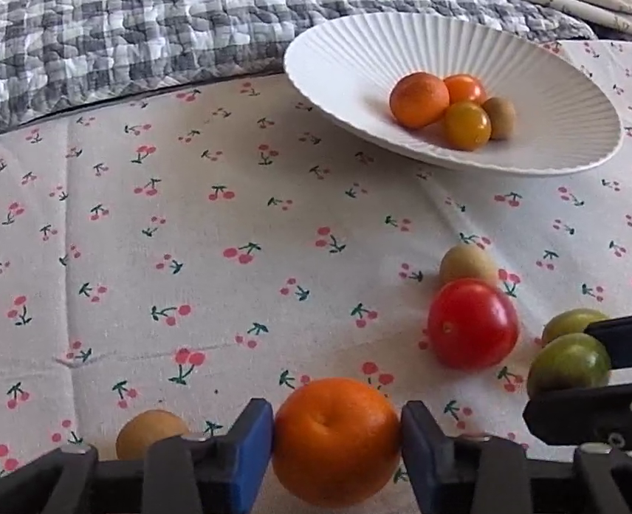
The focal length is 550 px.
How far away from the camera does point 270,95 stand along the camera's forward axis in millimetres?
368

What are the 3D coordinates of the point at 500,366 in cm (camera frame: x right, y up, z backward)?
(7.8, -4.6, -22.0)

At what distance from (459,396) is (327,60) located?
0.774 ft

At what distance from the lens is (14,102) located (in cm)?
34.1

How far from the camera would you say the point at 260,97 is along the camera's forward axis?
0.37m

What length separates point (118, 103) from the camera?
0.37 metres

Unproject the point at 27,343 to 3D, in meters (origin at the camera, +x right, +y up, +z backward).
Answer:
(-0.130, -0.038, -0.222)

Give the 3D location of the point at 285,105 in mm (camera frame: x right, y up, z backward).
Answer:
(-21, 101, -358)

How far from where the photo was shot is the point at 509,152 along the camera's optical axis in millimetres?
310

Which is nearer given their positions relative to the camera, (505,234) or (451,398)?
(451,398)

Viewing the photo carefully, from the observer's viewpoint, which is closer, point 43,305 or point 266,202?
point 43,305

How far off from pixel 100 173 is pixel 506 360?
0.25 m

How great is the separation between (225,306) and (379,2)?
306 millimetres

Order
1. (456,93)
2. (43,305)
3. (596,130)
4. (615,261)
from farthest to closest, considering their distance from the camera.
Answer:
1. (456,93)
2. (596,130)
3. (615,261)
4. (43,305)

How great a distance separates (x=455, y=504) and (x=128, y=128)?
319 mm

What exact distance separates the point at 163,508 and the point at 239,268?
188 mm

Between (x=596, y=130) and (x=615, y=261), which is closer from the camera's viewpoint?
(x=615, y=261)

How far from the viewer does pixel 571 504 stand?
0.09m

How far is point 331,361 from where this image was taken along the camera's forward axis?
0.22 meters

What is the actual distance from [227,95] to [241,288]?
0.18 metres

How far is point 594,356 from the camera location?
0.16 meters

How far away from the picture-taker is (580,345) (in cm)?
16.5

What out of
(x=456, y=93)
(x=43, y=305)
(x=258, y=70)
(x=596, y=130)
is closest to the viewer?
(x=43, y=305)
